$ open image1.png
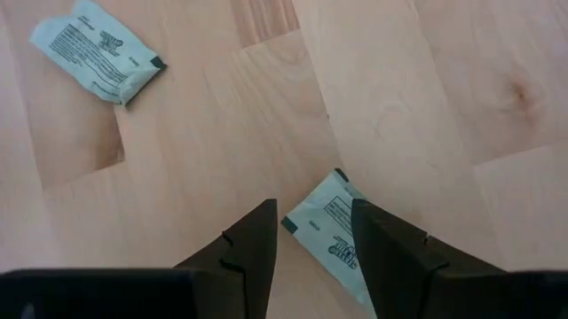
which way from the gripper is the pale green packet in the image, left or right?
left

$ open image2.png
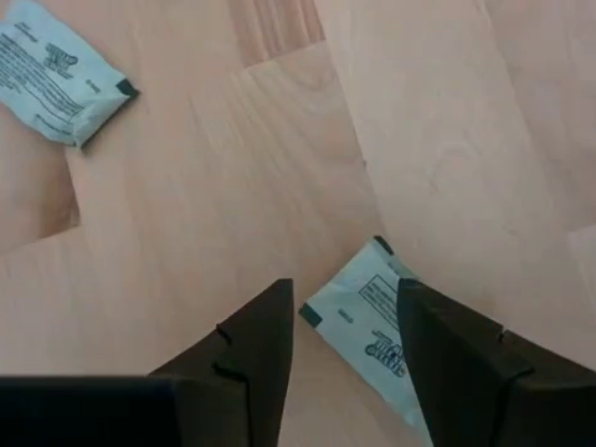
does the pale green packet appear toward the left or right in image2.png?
left

